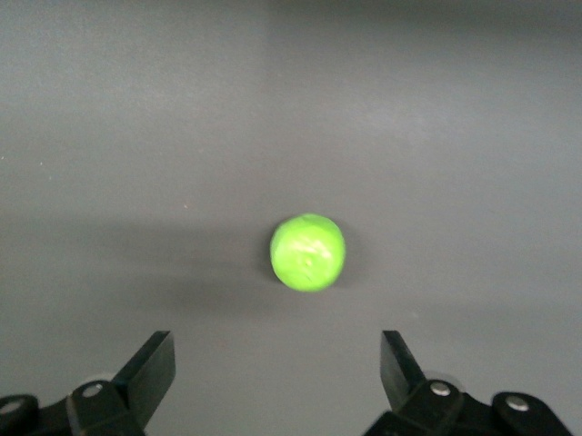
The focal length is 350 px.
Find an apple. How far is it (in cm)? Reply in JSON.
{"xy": [308, 252], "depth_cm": 33.2}
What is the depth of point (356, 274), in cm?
40.1
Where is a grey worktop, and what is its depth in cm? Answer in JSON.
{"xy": [136, 136], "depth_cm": 37.4}
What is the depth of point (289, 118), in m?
0.369
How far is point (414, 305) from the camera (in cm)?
40.8
